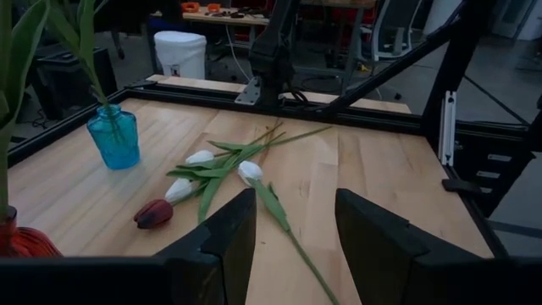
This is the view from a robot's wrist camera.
Input: Tool tip moves 300 mm along its heading. Still short of the flower stem seen at x=294, y=241 afterwards? Format: JSON
Output: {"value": false}
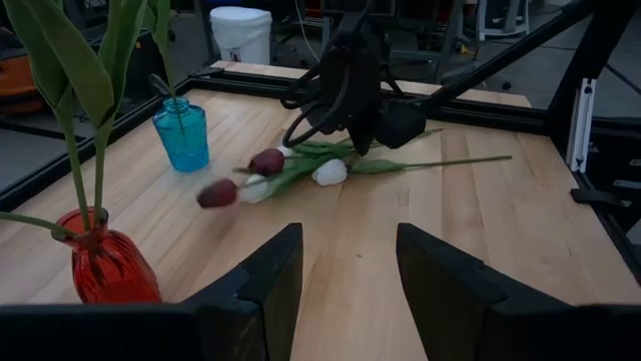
Input: Tool tip moves 50 mm along its heading. Still short of the flower stem seen at x=61, y=230 afterwards? Format: JSON
Output: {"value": true}
